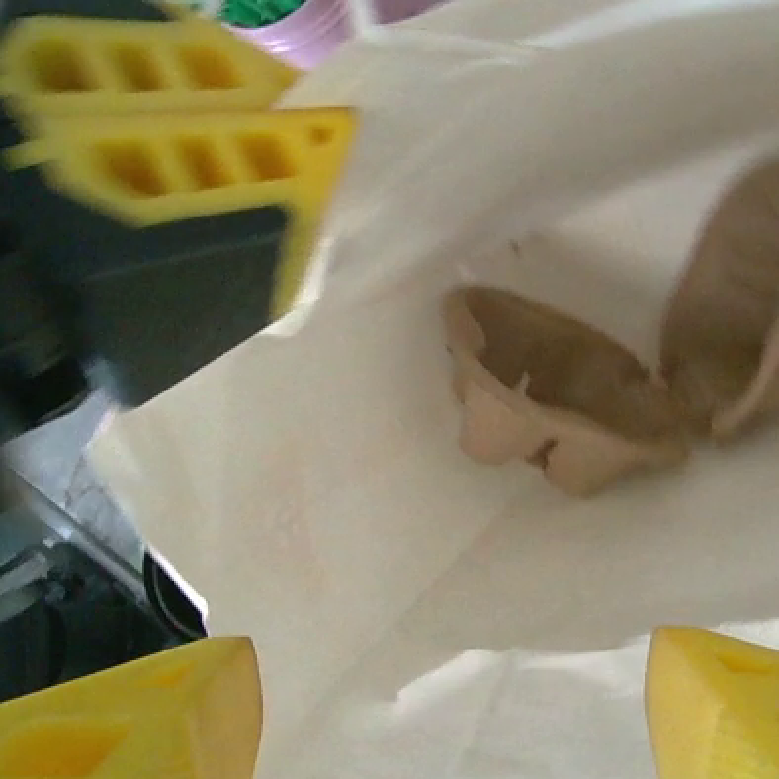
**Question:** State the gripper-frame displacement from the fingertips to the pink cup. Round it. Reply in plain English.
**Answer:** 7 cm to the left, 6 cm up and 37 cm forward, relative to the hand.

